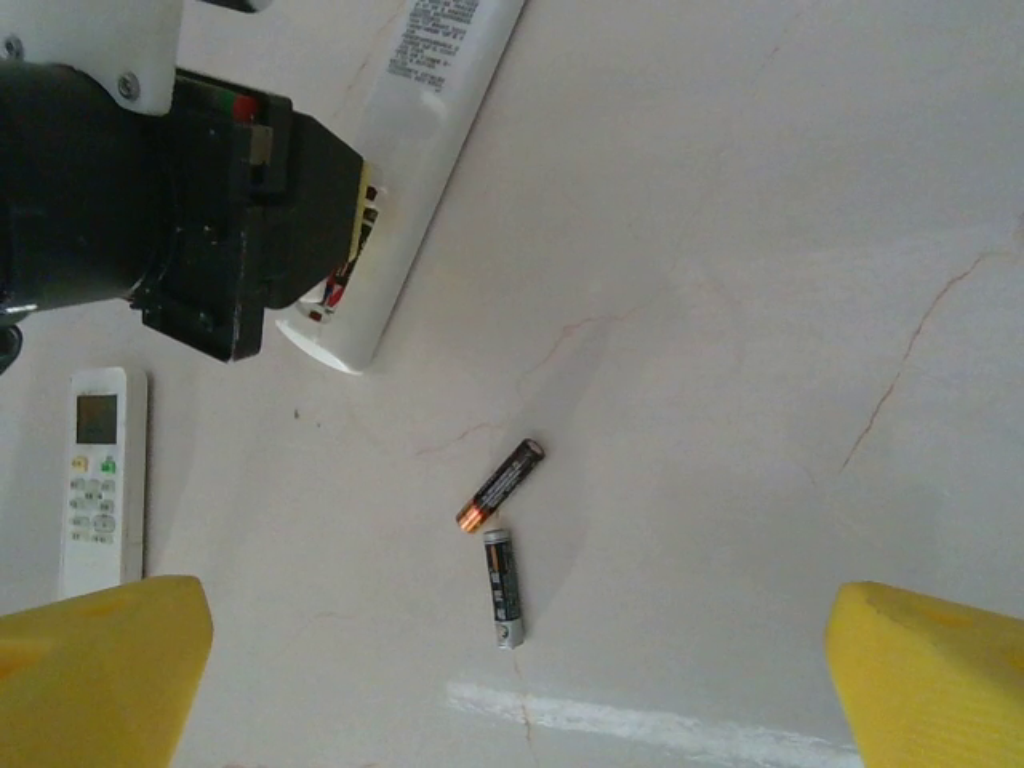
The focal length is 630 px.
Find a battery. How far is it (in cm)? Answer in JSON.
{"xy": [524, 460], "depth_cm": 23.1}
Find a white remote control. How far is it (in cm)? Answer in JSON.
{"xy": [104, 488], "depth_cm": 33.0}
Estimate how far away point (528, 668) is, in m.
0.234
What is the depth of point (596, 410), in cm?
22.8
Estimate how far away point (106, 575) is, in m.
0.326
